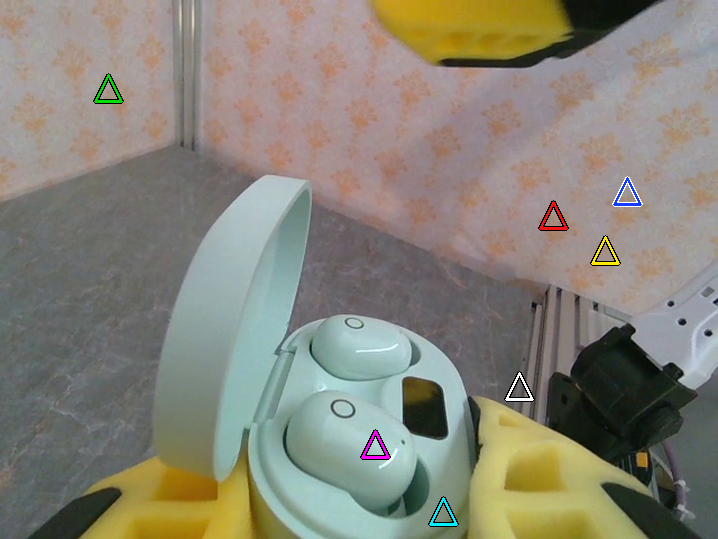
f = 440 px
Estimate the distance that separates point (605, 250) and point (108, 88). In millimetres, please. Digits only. 810
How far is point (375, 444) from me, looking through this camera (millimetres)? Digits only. 66
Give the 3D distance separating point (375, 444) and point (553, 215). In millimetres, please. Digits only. 688
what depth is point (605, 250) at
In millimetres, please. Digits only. 667
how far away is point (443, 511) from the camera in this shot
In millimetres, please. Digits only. 64
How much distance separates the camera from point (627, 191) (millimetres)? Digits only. 618
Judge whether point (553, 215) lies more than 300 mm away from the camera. yes
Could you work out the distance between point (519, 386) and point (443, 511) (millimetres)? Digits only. 508
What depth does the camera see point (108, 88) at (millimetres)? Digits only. 686
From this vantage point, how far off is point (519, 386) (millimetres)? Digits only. 526
